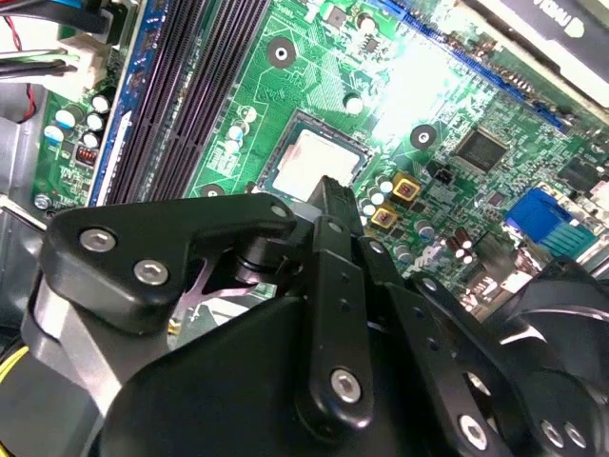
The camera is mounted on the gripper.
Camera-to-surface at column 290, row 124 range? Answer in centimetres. About 16.9 centimeters from the camera.
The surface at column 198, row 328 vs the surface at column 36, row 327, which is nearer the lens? The closer one is the surface at column 36, row 327.
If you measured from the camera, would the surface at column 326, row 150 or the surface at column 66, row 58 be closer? It's the surface at column 66, row 58.
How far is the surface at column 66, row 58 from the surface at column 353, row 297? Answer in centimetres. Somewhere around 12.8 centimeters.
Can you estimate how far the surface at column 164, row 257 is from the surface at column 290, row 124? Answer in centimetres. 10.8 centimeters or so.
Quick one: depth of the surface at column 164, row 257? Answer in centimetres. It's roughly 7.7 centimeters from the lens.
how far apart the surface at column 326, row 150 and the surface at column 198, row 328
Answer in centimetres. It's about 11.3 centimeters.
